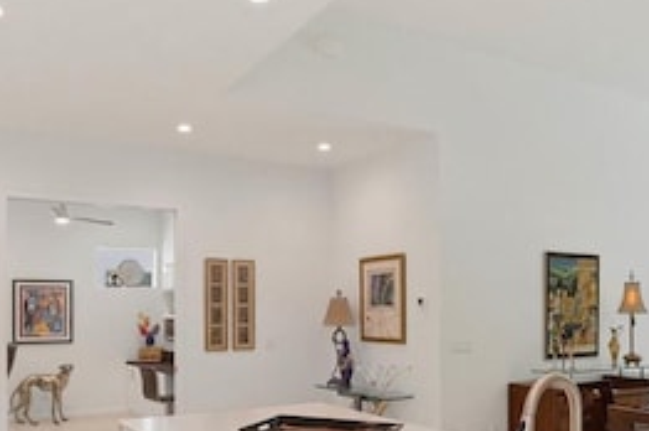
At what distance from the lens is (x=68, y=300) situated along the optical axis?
855 centimetres

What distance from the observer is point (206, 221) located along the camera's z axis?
6.08 metres

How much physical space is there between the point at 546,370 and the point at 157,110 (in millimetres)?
3935

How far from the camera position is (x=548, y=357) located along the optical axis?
571 centimetres

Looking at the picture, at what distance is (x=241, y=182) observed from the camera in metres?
6.31

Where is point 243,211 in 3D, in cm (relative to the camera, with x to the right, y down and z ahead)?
(-79, 1, 628)

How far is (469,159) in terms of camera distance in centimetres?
554

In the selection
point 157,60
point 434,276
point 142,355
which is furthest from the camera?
point 142,355

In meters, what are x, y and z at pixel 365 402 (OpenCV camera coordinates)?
(0.37, 1.72, 5.59)

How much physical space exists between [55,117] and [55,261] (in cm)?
401

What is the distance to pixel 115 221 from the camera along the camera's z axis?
898 centimetres

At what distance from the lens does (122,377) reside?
28.6 ft

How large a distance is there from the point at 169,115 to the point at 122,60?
1034 millimetres

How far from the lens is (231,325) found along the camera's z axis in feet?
19.7

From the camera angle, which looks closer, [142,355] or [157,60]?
[157,60]

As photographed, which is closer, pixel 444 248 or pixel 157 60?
pixel 157 60

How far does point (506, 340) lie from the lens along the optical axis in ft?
18.0

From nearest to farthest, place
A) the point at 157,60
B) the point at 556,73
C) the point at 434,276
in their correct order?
the point at 157,60 → the point at 434,276 → the point at 556,73

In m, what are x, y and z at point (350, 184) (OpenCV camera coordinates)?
(0.25, -0.26, 6.45)

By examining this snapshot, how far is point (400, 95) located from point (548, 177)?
1721mm

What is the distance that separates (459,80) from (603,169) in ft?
6.25

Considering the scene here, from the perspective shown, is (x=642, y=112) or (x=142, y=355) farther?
(x=142, y=355)

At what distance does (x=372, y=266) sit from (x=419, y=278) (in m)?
0.67
